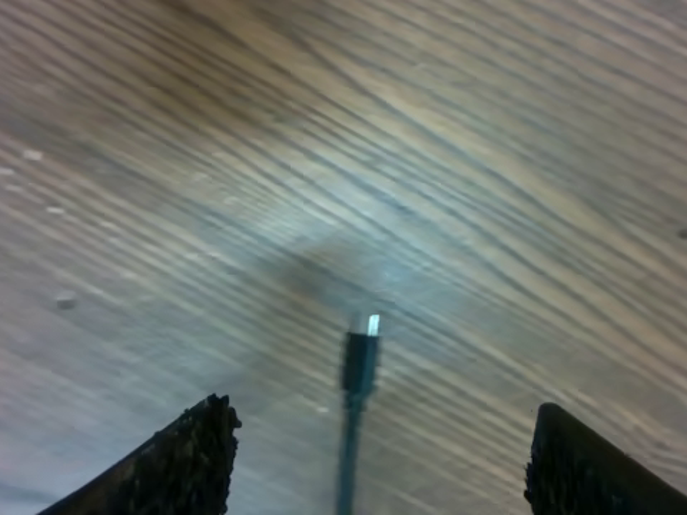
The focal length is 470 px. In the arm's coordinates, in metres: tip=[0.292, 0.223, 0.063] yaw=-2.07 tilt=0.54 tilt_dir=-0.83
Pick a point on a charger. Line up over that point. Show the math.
Charger: at (354, 379)
Spot straight below the gripper: (353, 369)
Error right in the picture ≈ 0.001 m
Error up in the picture ≈ -0.004 m
Picture right, in the arm's axes = (cos(yaw), sin(yaw)) = (cos(-2.07), sin(-2.07)) = (-0.479, -0.878)
Picture up, in the arm's axes = (-sin(yaw), cos(yaw)) = (0.878, -0.479)
Move = error right × picture right + error up × picture up = 0.001 × (-0.479, -0.878) + (-0.004) × (0.878, -0.479) = (-0.004, 0.001) m
Goal = tip + move = (0.292, 0.223) + (-0.004, 0.001) = (0.288, 0.224) m
Distance to move = √((-0.004)² + 0.001²) = 0.004 m
Lined up already (within 0.02 m)? 0.004 < 0.02, so yes
